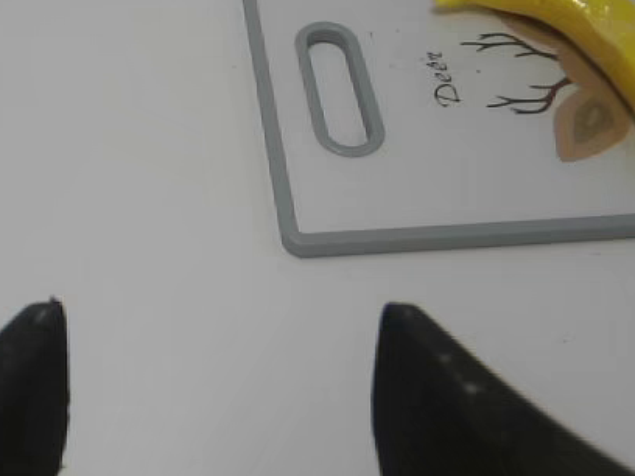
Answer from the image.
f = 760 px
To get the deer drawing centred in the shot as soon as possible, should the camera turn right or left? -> Right.
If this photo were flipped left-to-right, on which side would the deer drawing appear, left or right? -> Left.
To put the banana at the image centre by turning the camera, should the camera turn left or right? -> Right.
